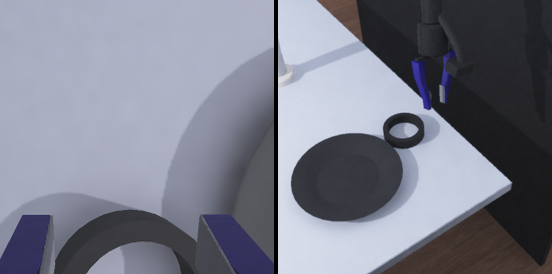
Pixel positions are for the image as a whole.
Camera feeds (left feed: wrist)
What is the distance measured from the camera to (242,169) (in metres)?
0.258

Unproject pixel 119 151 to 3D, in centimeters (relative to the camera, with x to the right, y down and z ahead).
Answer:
(-1.1, 0.9, 22.9)

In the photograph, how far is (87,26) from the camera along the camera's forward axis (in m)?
0.217

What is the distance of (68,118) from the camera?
21.7 cm

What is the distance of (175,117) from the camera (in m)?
0.239

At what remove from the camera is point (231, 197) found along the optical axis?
256 mm

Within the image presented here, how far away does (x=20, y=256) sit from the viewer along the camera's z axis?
8.0 centimetres

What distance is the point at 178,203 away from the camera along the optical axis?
0.244 m

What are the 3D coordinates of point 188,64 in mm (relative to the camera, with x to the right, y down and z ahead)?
(32, -47, 240)

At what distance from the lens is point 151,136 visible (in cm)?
23.5

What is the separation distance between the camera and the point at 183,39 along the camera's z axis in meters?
0.238
